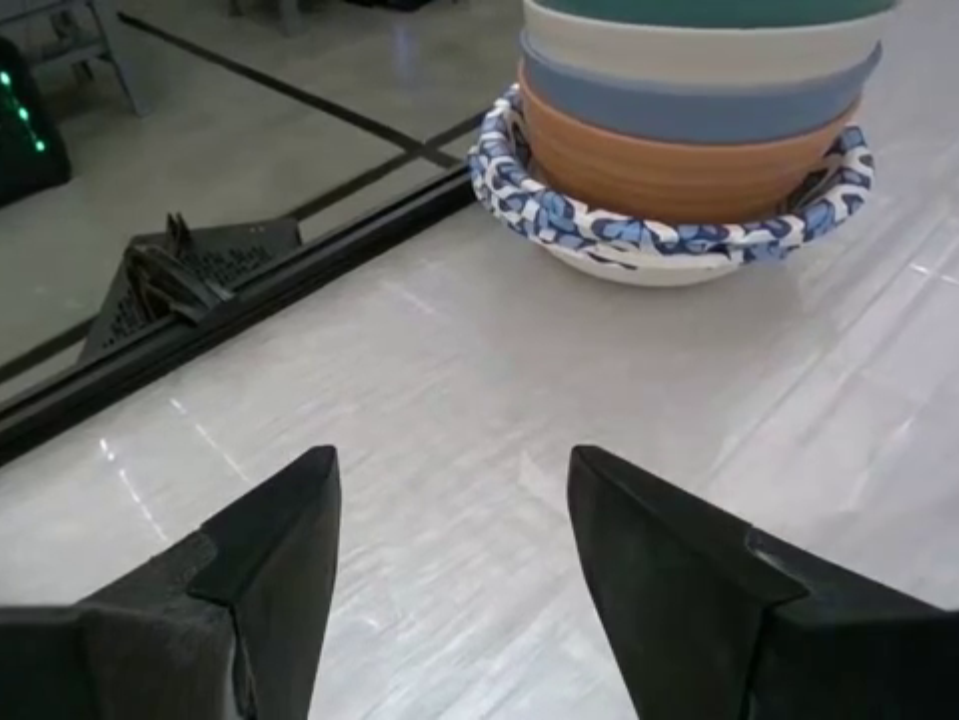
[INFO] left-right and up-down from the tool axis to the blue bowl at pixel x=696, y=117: 0.10 metres to the right, then 0.06 metres up.
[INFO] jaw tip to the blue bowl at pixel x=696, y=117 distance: 0.21 metres.
